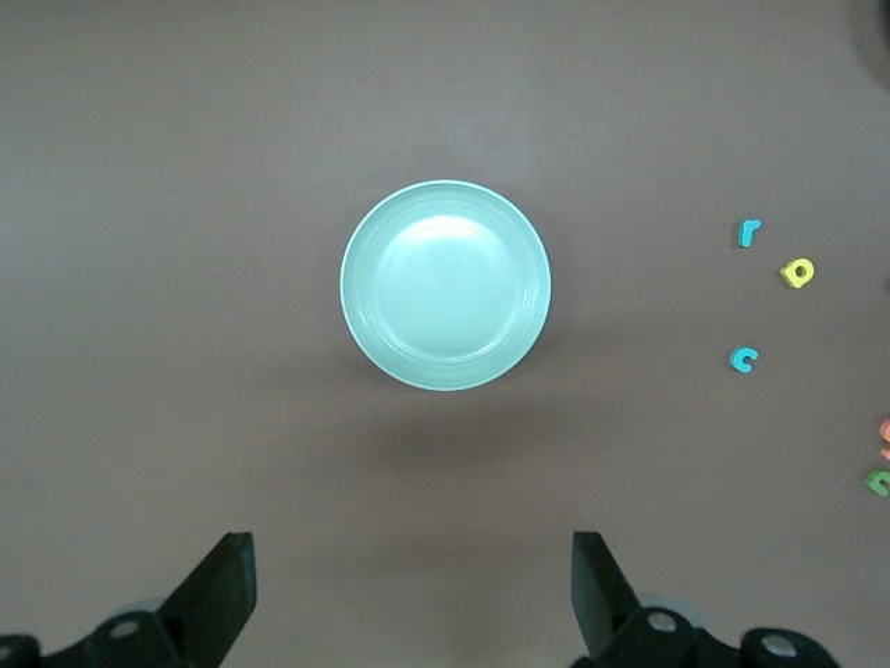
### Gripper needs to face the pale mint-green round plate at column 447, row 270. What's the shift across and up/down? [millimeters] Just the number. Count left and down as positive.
(-7, -97)

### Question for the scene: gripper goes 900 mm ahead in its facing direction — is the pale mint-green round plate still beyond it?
No

